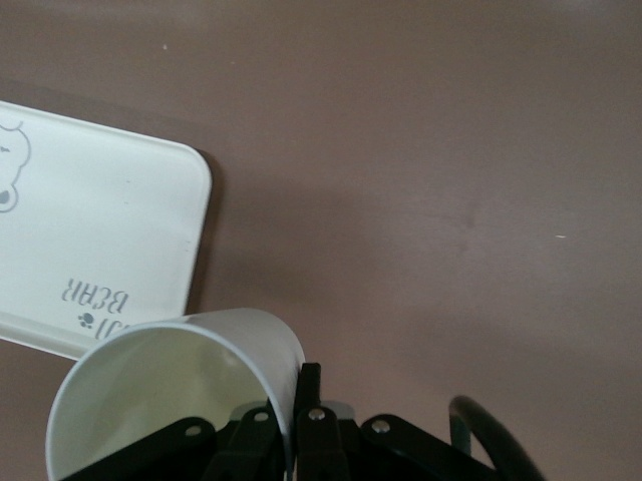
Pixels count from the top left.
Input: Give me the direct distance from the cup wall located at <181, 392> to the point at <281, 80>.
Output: 26.6 centimetres.
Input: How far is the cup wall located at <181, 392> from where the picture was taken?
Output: 17.9 centimetres.
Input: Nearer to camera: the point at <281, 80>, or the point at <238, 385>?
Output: The point at <238, 385>.
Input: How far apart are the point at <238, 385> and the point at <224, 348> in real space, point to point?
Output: 2.0 centimetres.
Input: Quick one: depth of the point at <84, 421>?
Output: 13.2 centimetres.
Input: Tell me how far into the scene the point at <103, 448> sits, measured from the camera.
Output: 13.8 centimetres.
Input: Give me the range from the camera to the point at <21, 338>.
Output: 37.6 centimetres.
